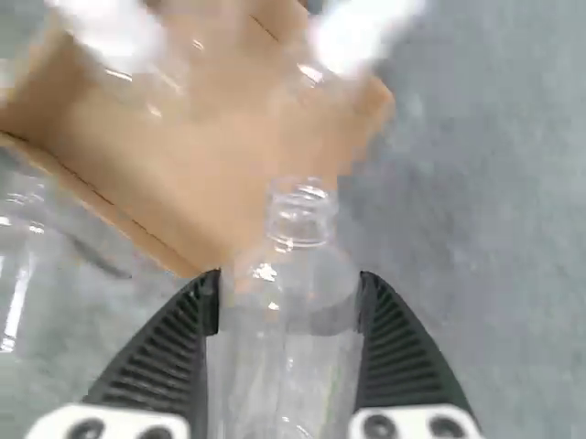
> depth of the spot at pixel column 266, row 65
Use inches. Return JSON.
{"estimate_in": 11.0}
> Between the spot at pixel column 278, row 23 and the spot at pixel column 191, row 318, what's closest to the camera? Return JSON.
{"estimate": "spot at pixel column 191, row 318"}
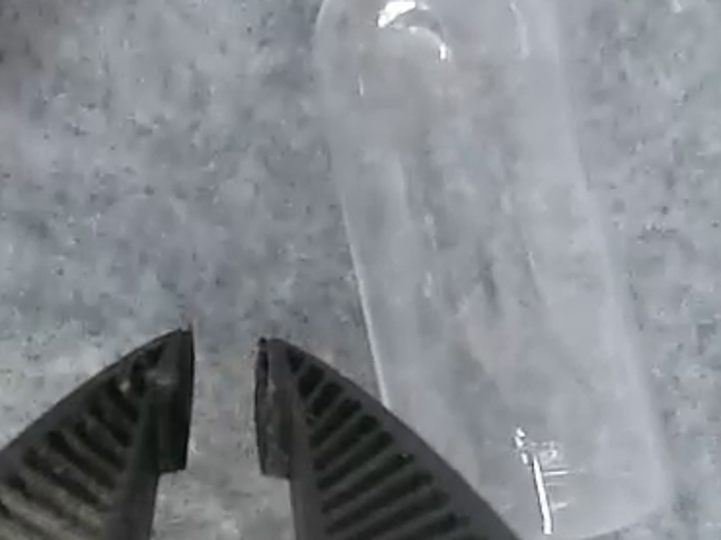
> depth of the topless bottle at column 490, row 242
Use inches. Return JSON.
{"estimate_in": 6.9}
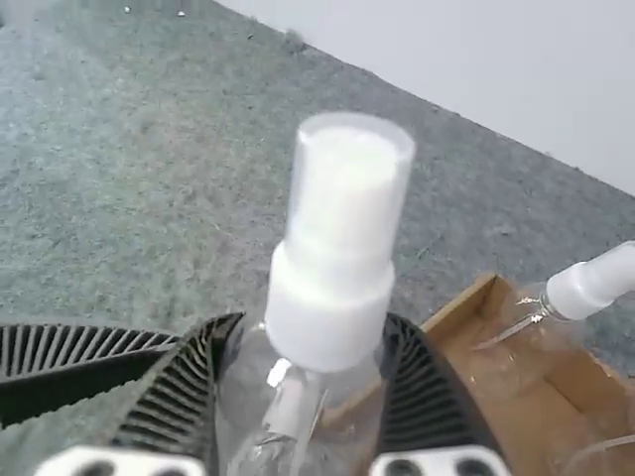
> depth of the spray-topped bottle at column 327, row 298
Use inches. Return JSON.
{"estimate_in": 3.7}
